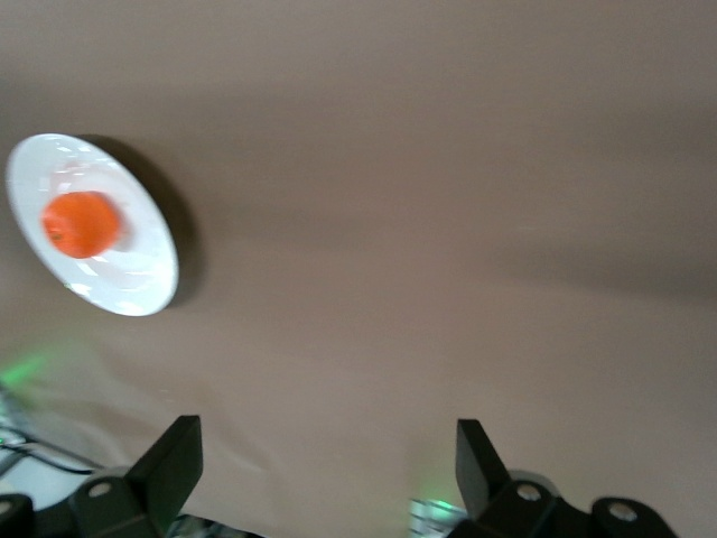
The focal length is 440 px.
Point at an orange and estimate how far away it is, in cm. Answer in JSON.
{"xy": [80, 224], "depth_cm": 45.4}
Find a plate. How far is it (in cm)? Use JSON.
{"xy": [134, 281], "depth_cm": 52.9}
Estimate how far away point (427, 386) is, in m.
0.478
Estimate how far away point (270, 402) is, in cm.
58.6
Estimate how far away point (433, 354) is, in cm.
45.3
